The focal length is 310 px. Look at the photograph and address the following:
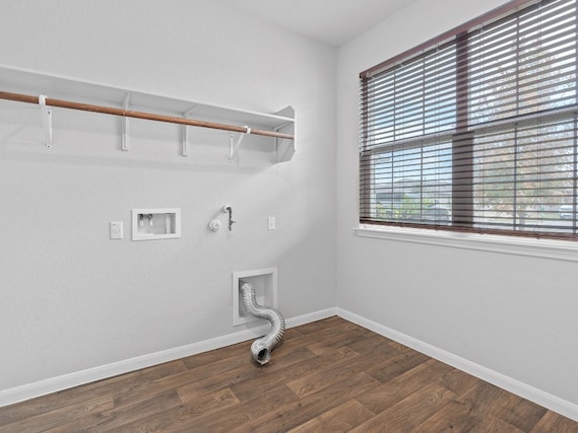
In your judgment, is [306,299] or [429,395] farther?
[306,299]

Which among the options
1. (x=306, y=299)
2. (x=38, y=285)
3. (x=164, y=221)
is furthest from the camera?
(x=306, y=299)

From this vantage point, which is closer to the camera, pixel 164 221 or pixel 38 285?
pixel 38 285

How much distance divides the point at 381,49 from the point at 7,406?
353cm

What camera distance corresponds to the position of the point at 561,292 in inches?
67.6

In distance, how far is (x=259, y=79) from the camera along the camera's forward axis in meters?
2.58

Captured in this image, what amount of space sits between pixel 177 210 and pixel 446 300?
2016mm

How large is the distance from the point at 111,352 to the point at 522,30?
10.5 feet

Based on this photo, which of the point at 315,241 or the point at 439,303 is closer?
the point at 439,303

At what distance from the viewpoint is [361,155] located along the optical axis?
9.44 ft

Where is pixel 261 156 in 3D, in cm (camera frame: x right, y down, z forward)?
(-23, -50, 259)

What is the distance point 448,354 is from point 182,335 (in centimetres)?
190

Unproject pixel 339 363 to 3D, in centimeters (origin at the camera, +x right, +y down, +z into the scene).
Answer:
(35, 103, 220)

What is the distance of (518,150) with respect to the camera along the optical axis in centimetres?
188

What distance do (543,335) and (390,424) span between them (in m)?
1.01

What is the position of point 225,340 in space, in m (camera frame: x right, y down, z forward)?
(-0.50, 0.97, 2.44)

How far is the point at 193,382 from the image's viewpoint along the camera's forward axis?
1954mm

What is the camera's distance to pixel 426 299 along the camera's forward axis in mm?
2367

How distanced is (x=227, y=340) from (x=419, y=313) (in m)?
1.50

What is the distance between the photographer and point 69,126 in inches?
72.4

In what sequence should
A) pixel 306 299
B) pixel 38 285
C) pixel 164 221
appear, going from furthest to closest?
pixel 306 299 → pixel 164 221 → pixel 38 285

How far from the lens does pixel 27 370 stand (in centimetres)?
177

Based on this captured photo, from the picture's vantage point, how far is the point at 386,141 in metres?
2.67
